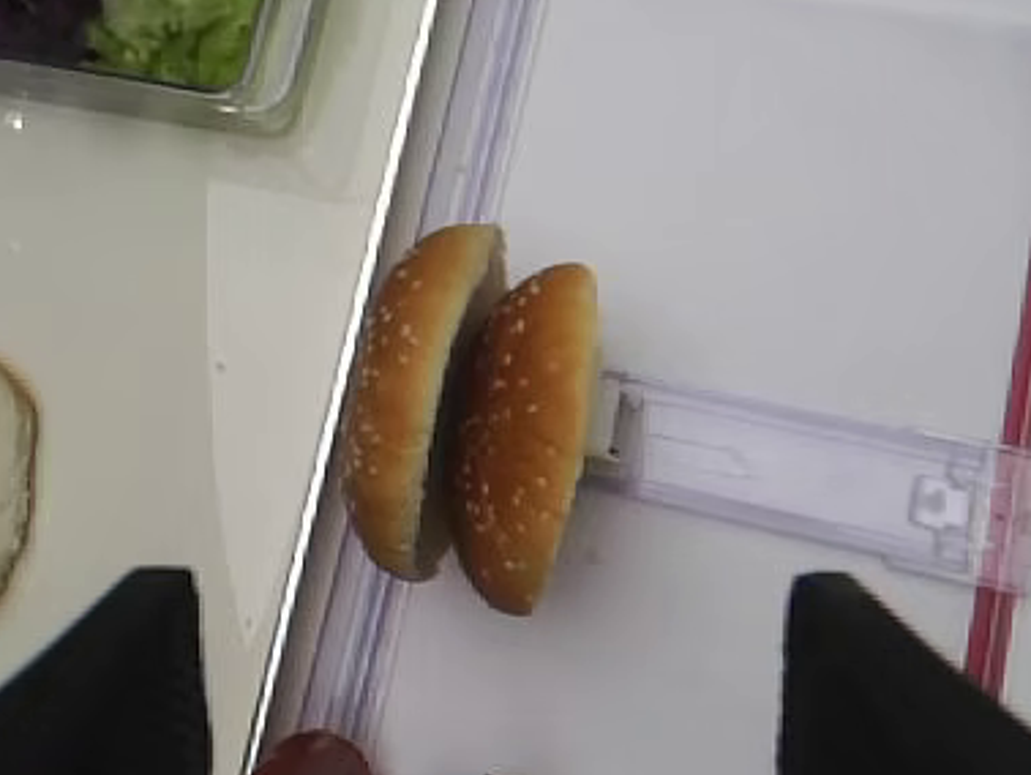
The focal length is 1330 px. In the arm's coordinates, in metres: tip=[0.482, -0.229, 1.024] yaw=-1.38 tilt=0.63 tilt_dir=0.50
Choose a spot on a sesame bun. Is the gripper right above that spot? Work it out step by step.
Sesame bun: pixel (516, 468)
Where the gripper would land: (688, 620)
Error right in the picture ≈ -0.034 m
Error up in the picture ≈ 0.035 m
Picture right, in the arm's axes = (cos(yaw), sin(yaw)) = (cos(-1.38), sin(-1.38)) = (0.190, -0.982)
Picture up, in the arm's axes = (-sin(yaw), cos(yaw)) = (0.982, 0.190)
Move = error right × picture right + error up × picture up = -0.034 × (0.190, -0.982) + 0.035 × (0.982, 0.190) = (0.028, 0.040) m
Target = tip + move = (0.482, -0.229) + (0.028, 0.040) = (0.510, -0.189) m
Length of the move = √(0.028² + 0.040²) = 0.049 m
Lined up (within 0.02 m)? 0.049 ≥ 0.02, so no
